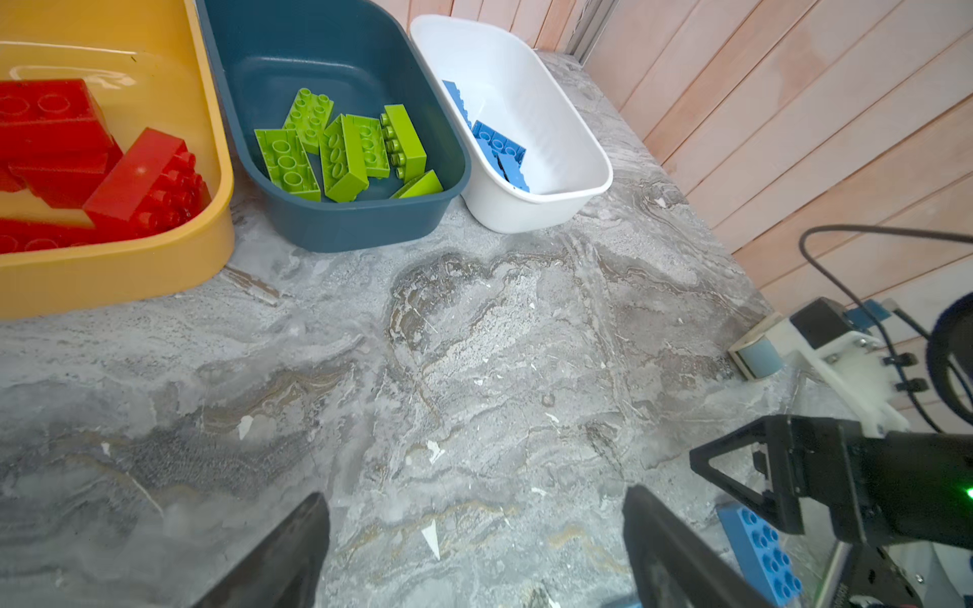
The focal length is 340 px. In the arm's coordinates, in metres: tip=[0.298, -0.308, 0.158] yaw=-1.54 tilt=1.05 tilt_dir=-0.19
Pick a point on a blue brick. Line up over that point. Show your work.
Blue brick: at (508, 163)
Spot straight below the gripper: (397, 519)
Error right in the image ~ 0.072 m
Error up in the image ~ 0.297 m
Image right, in the arm's axes = (cos(yaw), sin(yaw)) = (cos(-1.54), sin(-1.54)) = (0.031, -1.000)
Image up, in the arm's axes = (-sin(yaw), cos(yaw)) = (1.000, 0.031)
Move = error right * image right + error up * image up = 0.072 * (0.031, -1.000) + 0.297 * (1.000, 0.031) = (0.299, -0.063) m
Goal = tip + move = (0.298, -0.308) + (0.299, -0.063) = (0.597, -0.371) m
Length of the move = sqrt(0.299**2 + (-0.063)**2) = 0.306 m
Lined up before moving (within 0.02 m)? 0.306 >= 0.02, so no
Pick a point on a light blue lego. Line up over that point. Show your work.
Light blue lego: at (755, 539)
Spot straight below the gripper: (397, 519)
Error right in the image ~ 0.288 m
Error up in the image ~ -0.013 m
Image right, in the arm's axes = (cos(yaw), sin(yaw)) = (cos(-1.54), sin(-1.54)) = (0.031, -1.000)
Image up, in the arm's axes = (-sin(yaw), cos(yaw)) = (1.000, 0.031)
Move = error right * image right + error up * image up = 0.288 * (0.031, -1.000) + (-0.013) * (1.000, 0.031) = (-0.004, -0.288) m
Goal = tip + move = (0.298, -0.308) + (-0.004, -0.288) = (0.294, -0.596) m
Length of the move = sqrt((-0.004)**2 + (-0.288)**2) = 0.288 m
Lined up before moving (within 0.02 m)? 0.288 >= 0.02, so no
